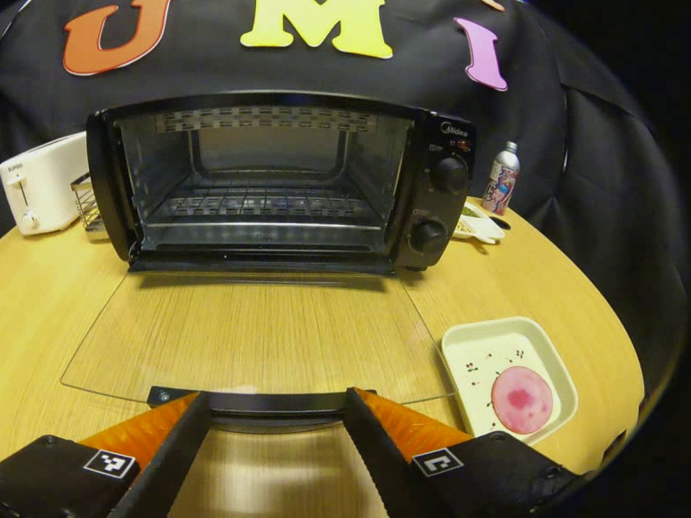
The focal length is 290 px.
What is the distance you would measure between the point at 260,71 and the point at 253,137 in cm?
21.2

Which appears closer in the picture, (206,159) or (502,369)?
(502,369)

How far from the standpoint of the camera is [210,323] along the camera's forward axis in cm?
20.1

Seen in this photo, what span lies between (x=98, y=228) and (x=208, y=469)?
0.334 metres

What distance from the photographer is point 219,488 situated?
98 millimetres

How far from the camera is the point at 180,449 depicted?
0.074 m

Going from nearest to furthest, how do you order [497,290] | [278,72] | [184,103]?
[184,103]
[497,290]
[278,72]

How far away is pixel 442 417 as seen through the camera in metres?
0.166

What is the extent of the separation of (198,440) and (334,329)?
0.143 meters

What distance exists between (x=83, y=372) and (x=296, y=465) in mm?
175

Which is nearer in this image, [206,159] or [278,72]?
[206,159]

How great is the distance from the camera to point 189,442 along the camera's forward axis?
0.085 metres

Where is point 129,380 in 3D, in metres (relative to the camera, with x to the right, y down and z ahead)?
(-0.146, 0.098, 0.138)

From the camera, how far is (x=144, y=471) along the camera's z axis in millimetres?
48

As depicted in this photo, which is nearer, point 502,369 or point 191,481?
point 191,481

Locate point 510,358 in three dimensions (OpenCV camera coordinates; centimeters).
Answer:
(16.2, 9.8, 22.0)

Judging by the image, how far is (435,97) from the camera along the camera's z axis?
1.785 feet

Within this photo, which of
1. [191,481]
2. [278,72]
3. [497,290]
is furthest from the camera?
[278,72]

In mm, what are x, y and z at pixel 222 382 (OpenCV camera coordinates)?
(-79, 95, 160)

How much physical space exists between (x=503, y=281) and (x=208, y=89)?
606 mm

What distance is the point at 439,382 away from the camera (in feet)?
0.630

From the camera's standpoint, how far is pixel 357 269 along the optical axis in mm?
262

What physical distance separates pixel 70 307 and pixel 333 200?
320 mm
